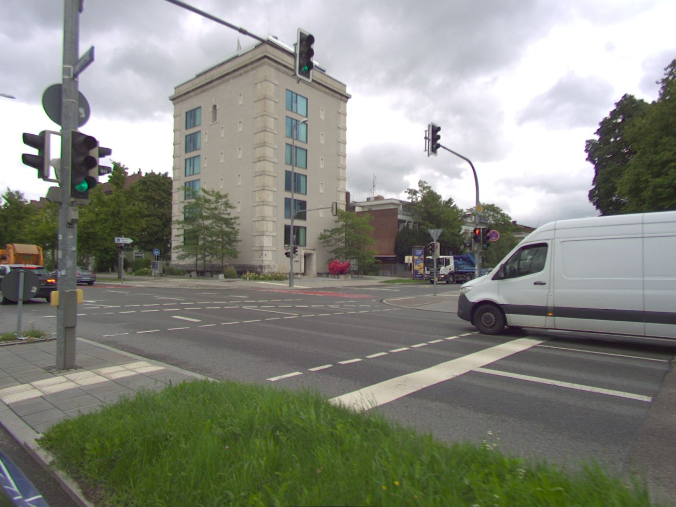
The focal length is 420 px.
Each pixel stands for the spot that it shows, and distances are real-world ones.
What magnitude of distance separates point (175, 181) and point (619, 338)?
52774 mm

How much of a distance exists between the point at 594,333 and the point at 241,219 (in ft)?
128

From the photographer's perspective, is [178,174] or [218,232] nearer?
[218,232]

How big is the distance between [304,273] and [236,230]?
28.2ft

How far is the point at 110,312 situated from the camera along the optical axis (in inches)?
563

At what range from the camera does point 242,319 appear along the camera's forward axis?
12.6 meters

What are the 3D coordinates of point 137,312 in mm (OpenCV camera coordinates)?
(-6840, 1940, 14304)

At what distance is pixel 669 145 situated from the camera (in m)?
19.6

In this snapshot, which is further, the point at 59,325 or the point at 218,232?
the point at 218,232

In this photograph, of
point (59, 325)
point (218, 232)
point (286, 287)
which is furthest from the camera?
point (218, 232)

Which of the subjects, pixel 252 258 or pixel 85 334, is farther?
pixel 252 258

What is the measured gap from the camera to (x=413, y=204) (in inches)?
2535

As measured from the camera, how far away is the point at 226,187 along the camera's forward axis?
46.1 metres

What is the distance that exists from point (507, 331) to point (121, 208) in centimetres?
3662

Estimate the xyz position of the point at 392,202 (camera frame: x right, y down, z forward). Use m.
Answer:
(8.37, -7.73, 65.21)

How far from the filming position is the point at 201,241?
141 ft

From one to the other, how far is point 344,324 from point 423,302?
37.2ft

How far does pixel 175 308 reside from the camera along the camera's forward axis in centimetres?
1603

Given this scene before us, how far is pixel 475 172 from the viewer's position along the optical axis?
1621 cm

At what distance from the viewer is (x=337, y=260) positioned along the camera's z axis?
46.6 meters

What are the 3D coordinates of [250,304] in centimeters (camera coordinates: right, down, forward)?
(-385, 219, 1845)

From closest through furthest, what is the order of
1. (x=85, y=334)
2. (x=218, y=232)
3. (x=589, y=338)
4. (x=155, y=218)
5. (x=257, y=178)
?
(x=589, y=338), (x=85, y=334), (x=257, y=178), (x=218, y=232), (x=155, y=218)

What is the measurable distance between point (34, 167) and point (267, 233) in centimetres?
3691
